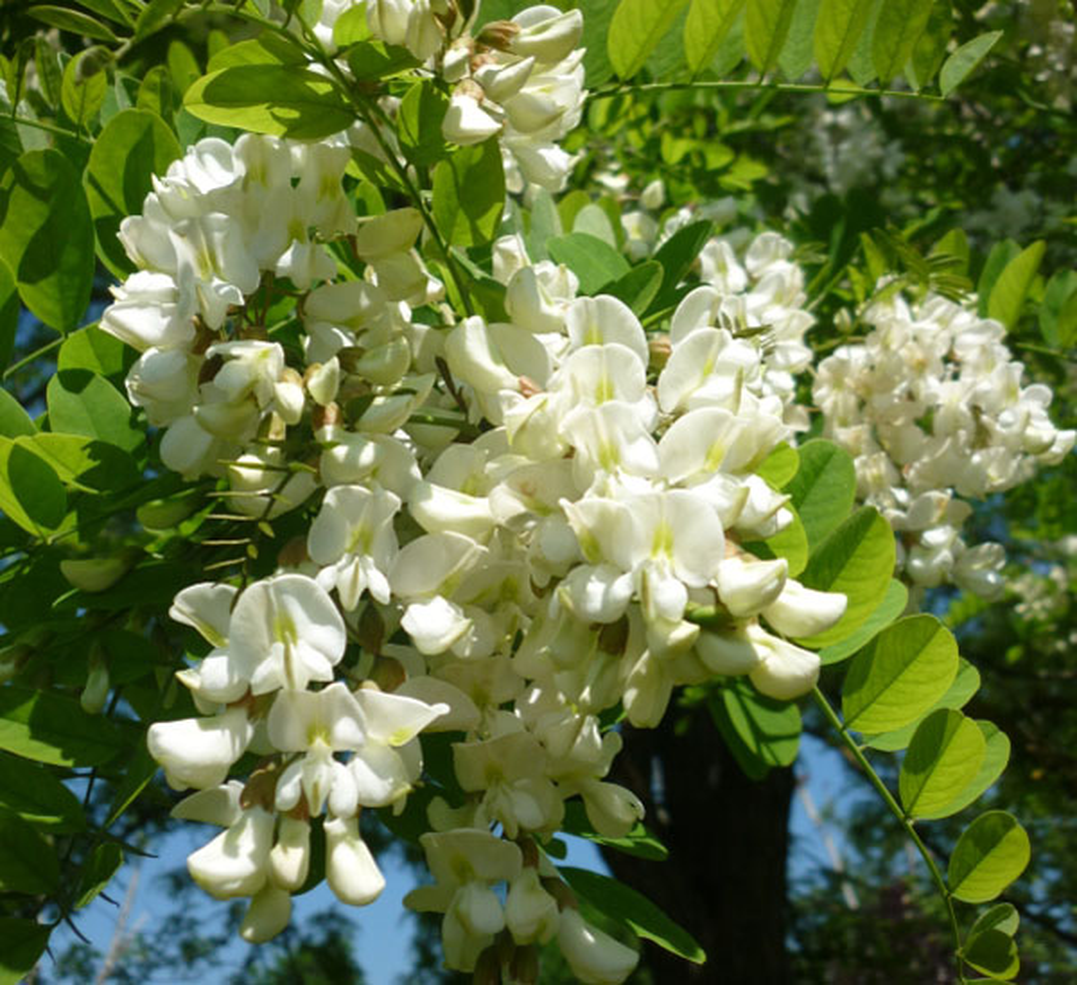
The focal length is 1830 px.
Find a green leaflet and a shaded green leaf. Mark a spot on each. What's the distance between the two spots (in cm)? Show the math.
Green leaflet: pixel (271, 101), depth ~ 36.7 cm
Shaded green leaf: pixel (632, 912), depth ~ 40.3 cm
Offset across the image ~ 18.7 cm
Depth offset = 40.3 - 36.7 = 3.6 cm
Straight-line distance = sqrt(offset across the image**2 + depth offset**2) = sqrt(18.7**2 + 3.6**2) = 19.0 cm
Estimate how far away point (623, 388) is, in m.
0.356
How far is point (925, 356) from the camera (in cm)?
58.0
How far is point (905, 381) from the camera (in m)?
0.582
